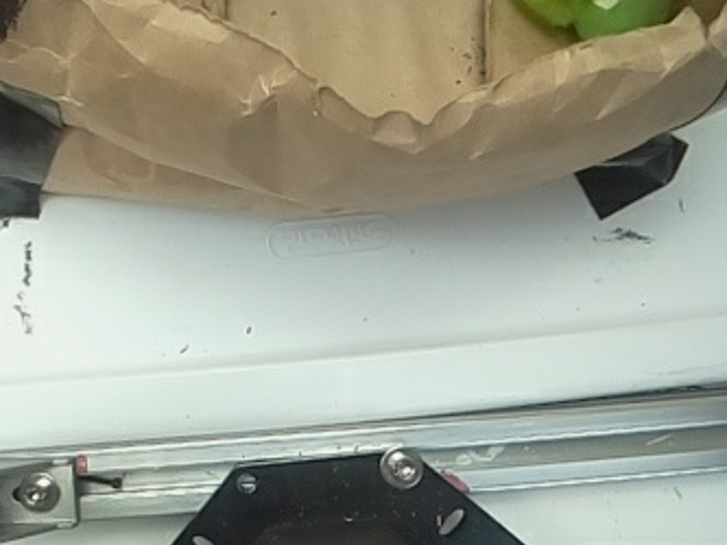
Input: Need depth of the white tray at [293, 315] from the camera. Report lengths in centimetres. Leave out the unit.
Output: 30.3
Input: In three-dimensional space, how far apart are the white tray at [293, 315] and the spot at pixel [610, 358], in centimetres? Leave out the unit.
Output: 13.3
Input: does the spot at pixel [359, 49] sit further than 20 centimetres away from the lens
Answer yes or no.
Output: Yes.
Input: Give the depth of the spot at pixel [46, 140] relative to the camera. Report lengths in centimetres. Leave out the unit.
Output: 23.3
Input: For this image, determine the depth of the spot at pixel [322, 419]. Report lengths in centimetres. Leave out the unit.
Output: 29.9
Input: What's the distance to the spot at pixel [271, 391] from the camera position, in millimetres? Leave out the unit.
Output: 298
